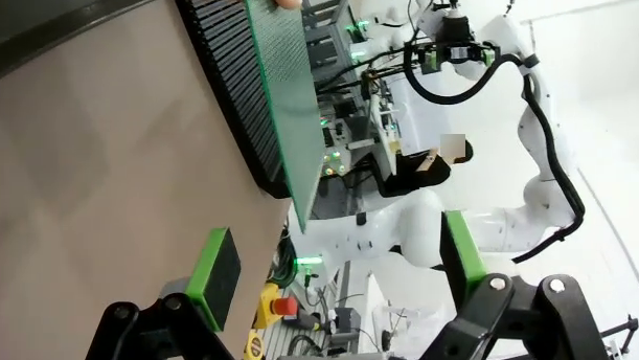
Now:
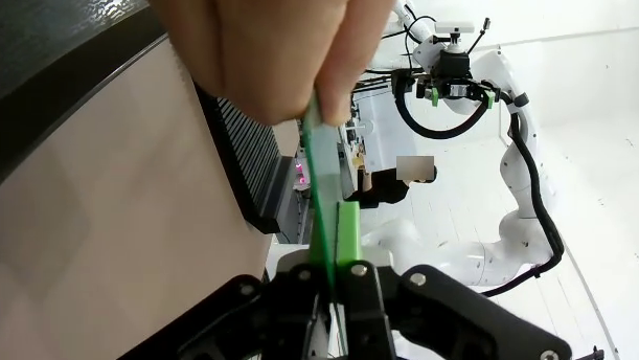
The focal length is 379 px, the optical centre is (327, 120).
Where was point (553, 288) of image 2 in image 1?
[597, 263]
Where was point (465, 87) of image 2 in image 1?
[466, 49]
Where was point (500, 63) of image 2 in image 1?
[506, 25]
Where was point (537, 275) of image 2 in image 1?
[561, 239]
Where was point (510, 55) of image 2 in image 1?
[540, 29]
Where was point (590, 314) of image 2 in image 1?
[634, 288]
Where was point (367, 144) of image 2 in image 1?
[402, 128]
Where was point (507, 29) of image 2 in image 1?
[536, 4]
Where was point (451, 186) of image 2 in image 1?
[492, 166]
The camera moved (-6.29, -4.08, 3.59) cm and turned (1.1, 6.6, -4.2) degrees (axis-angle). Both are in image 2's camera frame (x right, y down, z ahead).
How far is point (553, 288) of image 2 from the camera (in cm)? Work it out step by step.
Same point in image 1: (597, 263)
Lens distortion: too large to triangulate
Depth ≈ 261.0 cm
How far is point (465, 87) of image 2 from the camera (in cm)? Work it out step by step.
Same point in image 1: (466, 49)
Lens distortion: too large to triangulate
Depth ≈ 65.5 cm
